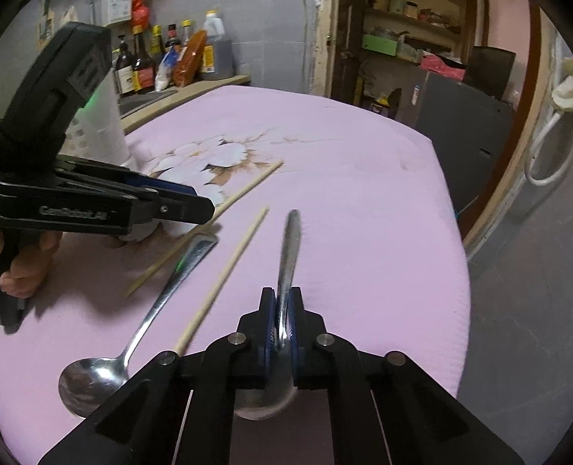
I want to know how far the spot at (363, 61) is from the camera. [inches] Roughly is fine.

53 inches

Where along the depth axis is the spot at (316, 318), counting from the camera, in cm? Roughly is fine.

9 centimetres

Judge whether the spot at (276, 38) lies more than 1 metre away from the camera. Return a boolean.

False

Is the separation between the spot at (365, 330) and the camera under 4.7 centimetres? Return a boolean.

False

